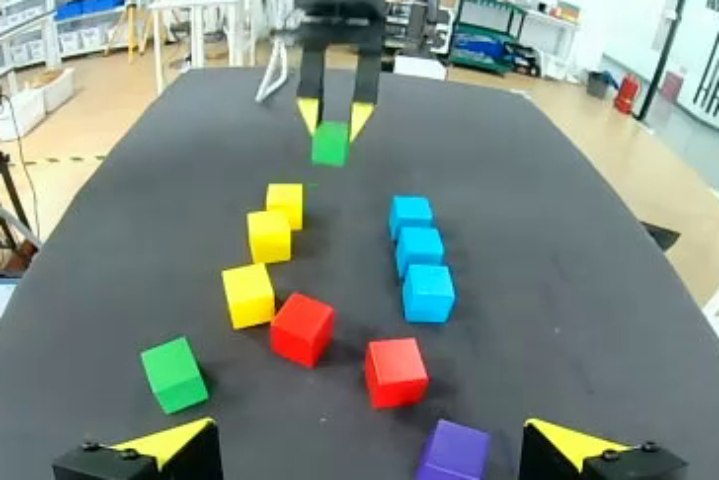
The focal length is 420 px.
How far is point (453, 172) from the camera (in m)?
0.474
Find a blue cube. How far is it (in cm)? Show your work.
Location: (427, 283)
Edge pixels: (428, 265), (428, 322)
Size in the image = 322 − 265 = 57 px
True size ≈ 4.1 cm
Depth = focal length × true size / size in the image = 420 × 4.1 / 57 = 30.2 cm
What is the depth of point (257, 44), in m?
3.531
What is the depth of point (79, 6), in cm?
282.1
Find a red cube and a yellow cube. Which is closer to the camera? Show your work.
Red cube: pixel (398, 378), depth ≈ 23.2 cm
Yellow cube: pixel (247, 285), depth ≈ 26.5 cm
Compare the depths: 23.2 < 26.5
Answer: red cube
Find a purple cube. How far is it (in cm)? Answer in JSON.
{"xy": [455, 457], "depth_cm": 20.0}
